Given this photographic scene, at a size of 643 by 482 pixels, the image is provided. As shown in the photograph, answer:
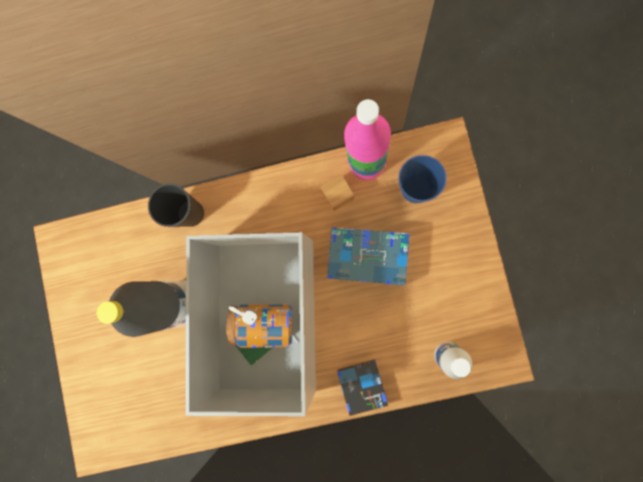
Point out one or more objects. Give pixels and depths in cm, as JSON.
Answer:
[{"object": "box", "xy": [362, 388], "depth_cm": 90.9}, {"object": "bottle", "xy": [453, 359], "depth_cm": 81.1}, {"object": "cup", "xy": [174, 207], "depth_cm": 97.3}, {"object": "block", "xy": [338, 192], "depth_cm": 92.1}]

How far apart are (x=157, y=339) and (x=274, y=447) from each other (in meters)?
0.832

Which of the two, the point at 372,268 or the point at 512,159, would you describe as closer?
the point at 372,268

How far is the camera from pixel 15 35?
0.803m

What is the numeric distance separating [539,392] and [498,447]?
64.6 cm

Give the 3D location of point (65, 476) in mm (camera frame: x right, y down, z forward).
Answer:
(-1009, 930, 1878)

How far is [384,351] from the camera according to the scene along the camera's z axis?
93.6 centimetres

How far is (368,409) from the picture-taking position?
35.63 inches

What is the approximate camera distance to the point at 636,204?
175.8 cm

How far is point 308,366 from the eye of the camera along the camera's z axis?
842 mm

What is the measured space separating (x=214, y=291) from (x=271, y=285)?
11.4 cm

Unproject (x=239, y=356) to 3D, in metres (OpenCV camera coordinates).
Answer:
(-0.165, 0.234, 0.959)

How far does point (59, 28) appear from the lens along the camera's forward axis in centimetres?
81.2

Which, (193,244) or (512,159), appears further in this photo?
(512,159)

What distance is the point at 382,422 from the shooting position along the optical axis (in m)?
1.620

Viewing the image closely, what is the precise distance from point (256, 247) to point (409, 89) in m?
0.796

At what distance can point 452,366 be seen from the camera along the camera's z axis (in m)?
0.801

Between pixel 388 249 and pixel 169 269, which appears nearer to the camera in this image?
pixel 388 249
